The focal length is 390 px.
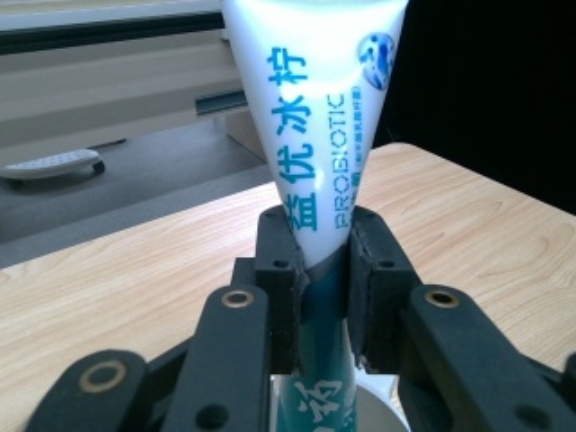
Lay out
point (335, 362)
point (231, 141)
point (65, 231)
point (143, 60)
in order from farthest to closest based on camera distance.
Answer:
1. point (231, 141)
2. point (65, 231)
3. point (143, 60)
4. point (335, 362)

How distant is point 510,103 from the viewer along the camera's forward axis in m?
1.02

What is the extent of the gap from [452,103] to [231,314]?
1257mm

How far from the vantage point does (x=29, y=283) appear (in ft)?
1.07

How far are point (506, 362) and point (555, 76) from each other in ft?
3.56

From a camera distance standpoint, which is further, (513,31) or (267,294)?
(513,31)

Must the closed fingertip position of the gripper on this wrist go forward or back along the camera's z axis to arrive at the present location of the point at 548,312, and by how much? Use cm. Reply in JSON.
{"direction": "forward", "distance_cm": 18.5}

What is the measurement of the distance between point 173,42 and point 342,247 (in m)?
1.36

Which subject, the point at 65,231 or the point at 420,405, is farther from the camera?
the point at 65,231

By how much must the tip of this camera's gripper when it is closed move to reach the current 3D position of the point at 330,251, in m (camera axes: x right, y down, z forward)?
(0.003, 0.001, -0.023)

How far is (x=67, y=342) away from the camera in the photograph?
0.904 feet

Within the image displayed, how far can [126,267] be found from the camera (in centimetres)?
34.4

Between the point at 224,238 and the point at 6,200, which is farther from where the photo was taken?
the point at 6,200

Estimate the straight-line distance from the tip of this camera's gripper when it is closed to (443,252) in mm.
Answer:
280

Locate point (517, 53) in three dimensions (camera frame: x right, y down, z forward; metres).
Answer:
(0.555, -0.394, 0.954)

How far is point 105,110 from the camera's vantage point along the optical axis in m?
1.24

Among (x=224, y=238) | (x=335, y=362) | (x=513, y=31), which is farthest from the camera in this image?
(x=513, y=31)

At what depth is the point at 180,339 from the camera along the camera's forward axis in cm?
27.9

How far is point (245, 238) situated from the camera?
37.8cm

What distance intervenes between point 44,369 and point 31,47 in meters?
0.79

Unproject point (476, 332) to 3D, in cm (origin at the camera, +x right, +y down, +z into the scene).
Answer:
(3.0, 1.9, 6.4)

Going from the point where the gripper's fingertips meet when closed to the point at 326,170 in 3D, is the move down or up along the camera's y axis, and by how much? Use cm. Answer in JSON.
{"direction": "up", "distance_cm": 1.7}

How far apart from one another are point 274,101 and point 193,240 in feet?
1.04

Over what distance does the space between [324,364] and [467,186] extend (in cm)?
42.0

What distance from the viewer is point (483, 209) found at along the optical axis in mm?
415

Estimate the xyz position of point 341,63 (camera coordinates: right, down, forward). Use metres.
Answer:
(0.010, -0.028, 0.073)

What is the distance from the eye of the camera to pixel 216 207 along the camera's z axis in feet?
1.39
